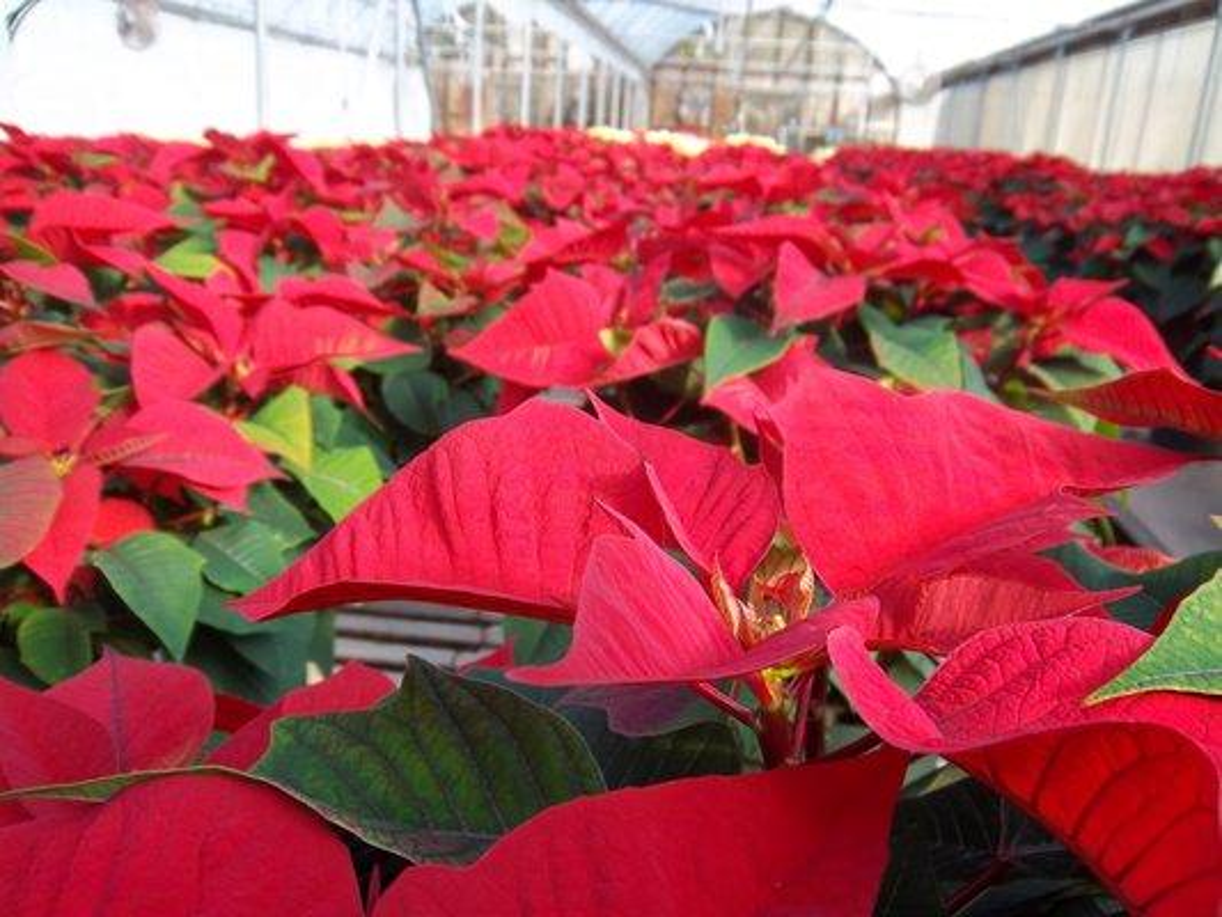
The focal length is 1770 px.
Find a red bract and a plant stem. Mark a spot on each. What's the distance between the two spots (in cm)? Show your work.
Red bract: pixel (478, 521), depth ≈ 38.8 cm
Plant stem: pixel (815, 714), depth ≈ 43.1 cm
Difference across the image ≈ 9.3 cm
Depth difference = 43.1 - 38.8 = 4.3 cm
Straight-line distance = √(difference across the image² + depth difference²) = √(9.3² + 4.3²) = 10.2 cm
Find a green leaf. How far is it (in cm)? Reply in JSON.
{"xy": [429, 764], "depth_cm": 39.3}
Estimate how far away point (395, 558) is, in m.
0.39
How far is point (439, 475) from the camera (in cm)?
39.3
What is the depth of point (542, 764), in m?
0.40
